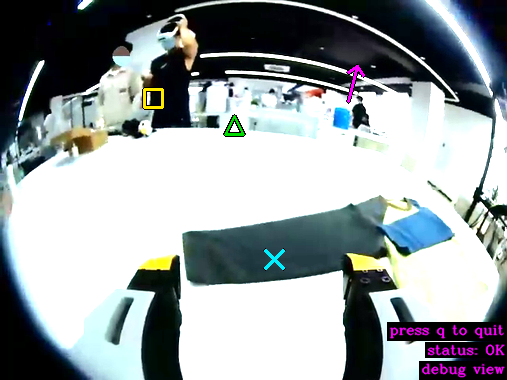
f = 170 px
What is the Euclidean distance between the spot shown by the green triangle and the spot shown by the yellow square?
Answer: 1.335 m.
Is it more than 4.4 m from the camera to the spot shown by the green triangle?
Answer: No.
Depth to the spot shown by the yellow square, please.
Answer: 1.038 m.
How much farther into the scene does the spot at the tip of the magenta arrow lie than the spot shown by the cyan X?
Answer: 3.227 m.
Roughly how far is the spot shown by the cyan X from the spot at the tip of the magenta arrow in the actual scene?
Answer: 5.678 m.
